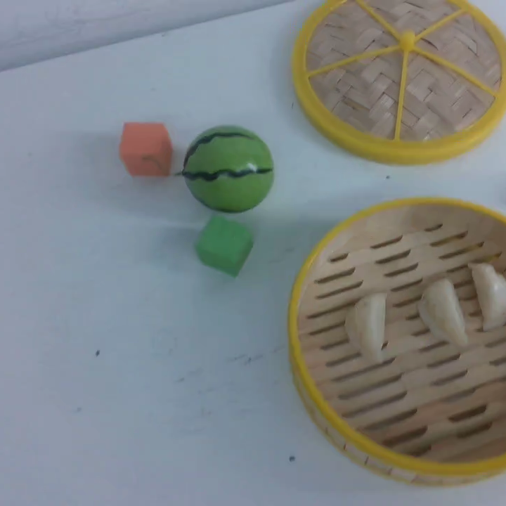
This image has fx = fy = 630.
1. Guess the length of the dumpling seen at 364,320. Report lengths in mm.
approx. 47 millimeters
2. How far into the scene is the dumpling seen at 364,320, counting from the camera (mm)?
approx. 485 millimeters
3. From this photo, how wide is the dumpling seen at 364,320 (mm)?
approx. 30 millimeters
